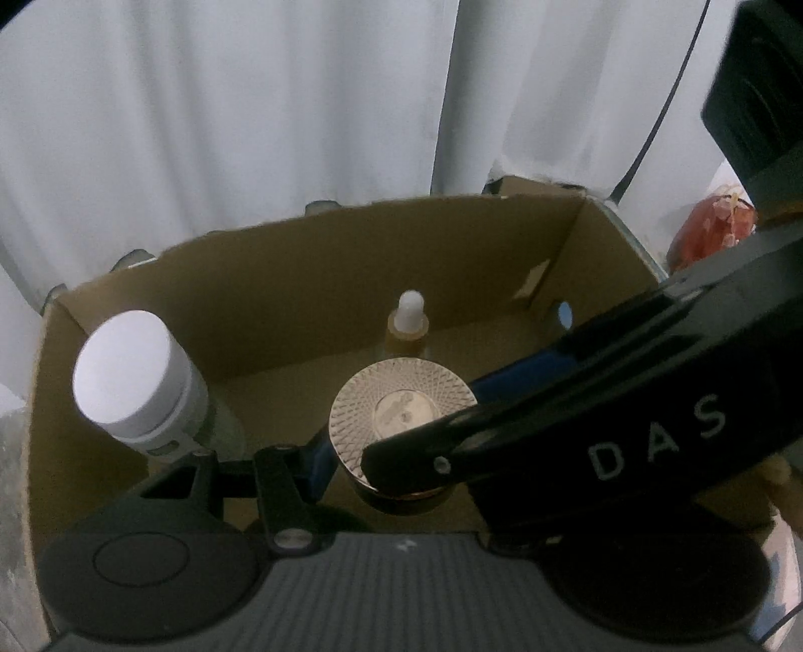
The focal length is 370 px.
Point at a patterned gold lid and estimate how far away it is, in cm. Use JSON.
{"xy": [397, 394], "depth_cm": 13.6}
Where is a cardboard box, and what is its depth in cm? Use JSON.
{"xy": [277, 311], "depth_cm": 19.4}
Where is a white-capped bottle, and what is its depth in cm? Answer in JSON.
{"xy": [138, 385], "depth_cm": 10.9}
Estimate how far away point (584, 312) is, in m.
0.22
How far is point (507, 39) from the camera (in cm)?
56.0
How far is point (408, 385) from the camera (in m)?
0.14
